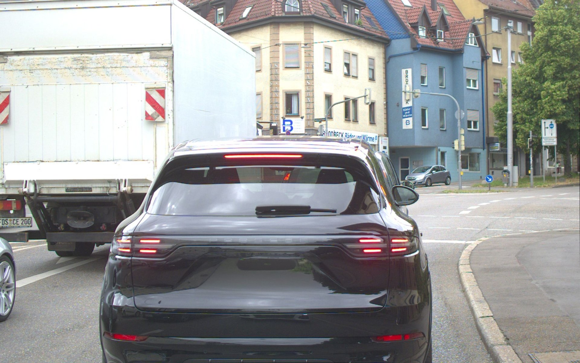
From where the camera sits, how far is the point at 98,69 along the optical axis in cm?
1328

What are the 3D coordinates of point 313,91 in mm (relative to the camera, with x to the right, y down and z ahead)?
(1716, -5692, 69088)

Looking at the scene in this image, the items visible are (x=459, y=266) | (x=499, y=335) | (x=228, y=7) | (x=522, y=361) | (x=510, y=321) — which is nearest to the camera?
(x=522, y=361)

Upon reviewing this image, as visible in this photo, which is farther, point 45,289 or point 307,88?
point 307,88

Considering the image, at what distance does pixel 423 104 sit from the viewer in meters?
77.7

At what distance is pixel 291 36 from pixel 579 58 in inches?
736

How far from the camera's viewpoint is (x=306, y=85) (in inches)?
2719

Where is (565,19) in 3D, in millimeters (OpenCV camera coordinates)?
(17284, -9810, 64506)

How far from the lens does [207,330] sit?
5.55 m

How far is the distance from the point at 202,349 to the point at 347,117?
6708 centimetres

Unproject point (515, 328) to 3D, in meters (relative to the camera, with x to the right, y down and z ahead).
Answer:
(1.91, 1.25, 8.68)

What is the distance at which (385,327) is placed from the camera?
18.1 ft

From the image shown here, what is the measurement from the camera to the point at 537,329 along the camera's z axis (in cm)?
858

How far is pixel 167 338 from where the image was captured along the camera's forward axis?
18.7 feet

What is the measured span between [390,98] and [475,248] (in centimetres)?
6144

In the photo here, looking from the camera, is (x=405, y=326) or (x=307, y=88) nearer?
(x=405, y=326)

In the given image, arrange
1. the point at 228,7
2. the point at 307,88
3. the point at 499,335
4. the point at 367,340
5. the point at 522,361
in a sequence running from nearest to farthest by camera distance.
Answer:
the point at 367,340
the point at 522,361
the point at 499,335
the point at 307,88
the point at 228,7

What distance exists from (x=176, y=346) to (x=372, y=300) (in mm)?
1083

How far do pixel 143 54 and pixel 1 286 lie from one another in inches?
183

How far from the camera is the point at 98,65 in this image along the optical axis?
1328cm

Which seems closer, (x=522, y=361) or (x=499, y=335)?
(x=522, y=361)

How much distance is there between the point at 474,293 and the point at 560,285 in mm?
946

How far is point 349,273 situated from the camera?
5621mm
